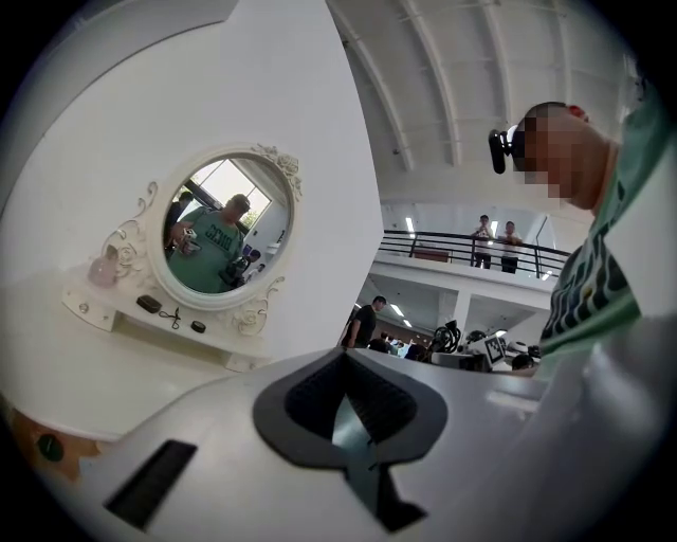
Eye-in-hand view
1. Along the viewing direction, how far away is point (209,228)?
48.4 centimetres
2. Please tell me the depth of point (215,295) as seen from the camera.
50.7 centimetres
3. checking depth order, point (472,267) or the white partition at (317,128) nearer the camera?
the white partition at (317,128)
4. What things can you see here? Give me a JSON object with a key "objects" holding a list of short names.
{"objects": ["mirror with ornate white frame", "white shelf", "small dark items on the shelf", "pinkish translucent object", "white panel", "person in a green shirt", "head-mounted device", "balcony with black railing", "people in the background", "ceiling lights", "gripper"]}
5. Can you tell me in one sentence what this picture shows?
A wide-angle view from a gripper shows an ornate white mirror and shelf against a white panel on the left, and on the right a person in a green shirt wearing a head-mounted device in a large hall with people in the background.
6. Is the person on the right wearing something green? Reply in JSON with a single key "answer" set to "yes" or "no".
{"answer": "yes"}
